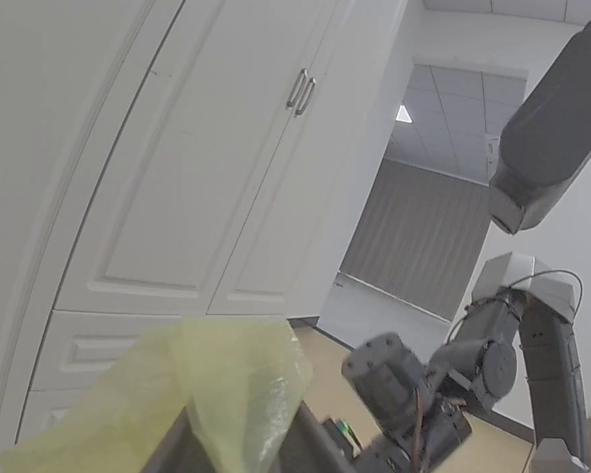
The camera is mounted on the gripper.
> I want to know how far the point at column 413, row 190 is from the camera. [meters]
6.957 meters
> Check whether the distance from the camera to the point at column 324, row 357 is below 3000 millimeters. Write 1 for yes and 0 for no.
1
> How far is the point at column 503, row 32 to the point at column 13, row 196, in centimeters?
323.5 centimeters
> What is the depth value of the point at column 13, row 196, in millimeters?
400 millimeters
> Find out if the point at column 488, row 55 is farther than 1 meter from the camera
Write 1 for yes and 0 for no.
1
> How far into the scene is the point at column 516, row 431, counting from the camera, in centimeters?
196.9 centimeters
